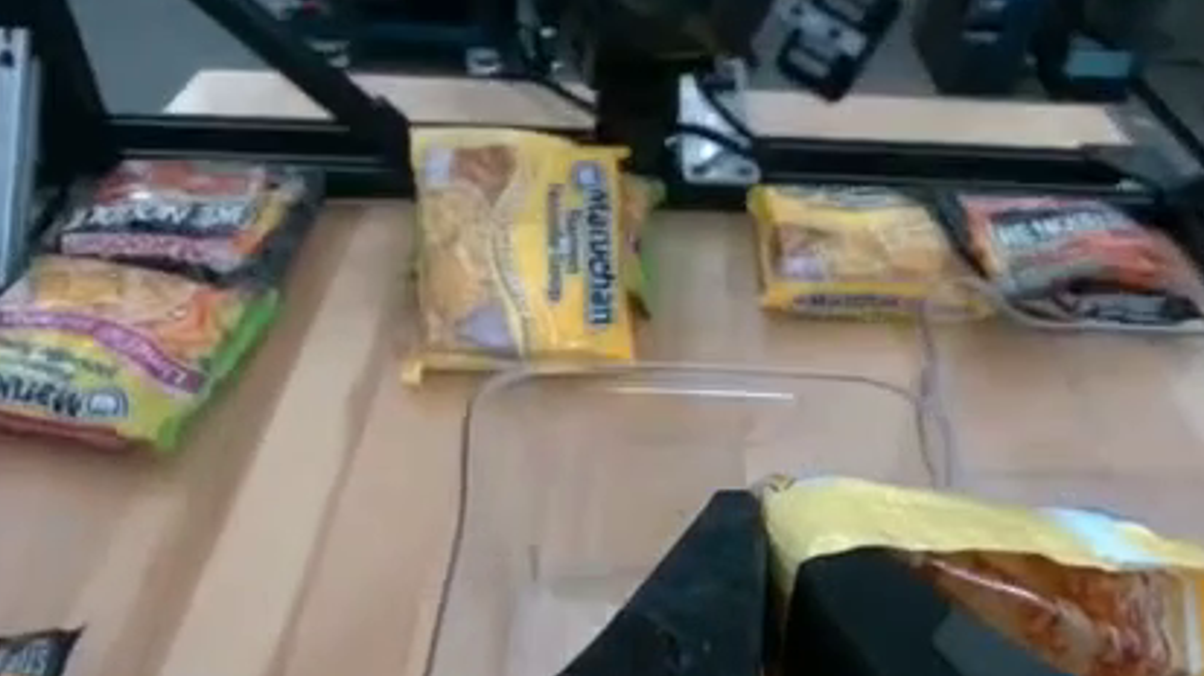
(1) I'm curious how wide the yellow packet at (520, 202) is. Give it in centimetres. Number only.
Solution: 10.9
(2) The Fire Noodle Spicy Beef packet at (208, 222) and the yellow packet at (520, 202): distance, in centimetres? Number only.
Solution: 18.9
